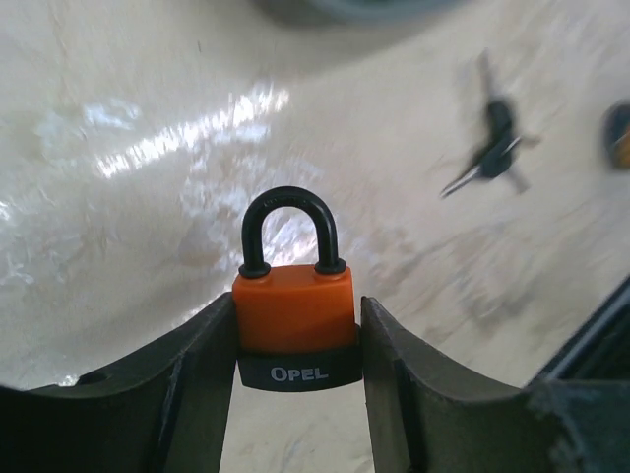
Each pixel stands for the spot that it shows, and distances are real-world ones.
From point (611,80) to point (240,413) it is 460 mm.
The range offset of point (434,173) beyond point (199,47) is 84 mm.
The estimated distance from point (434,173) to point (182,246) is 183 mm.
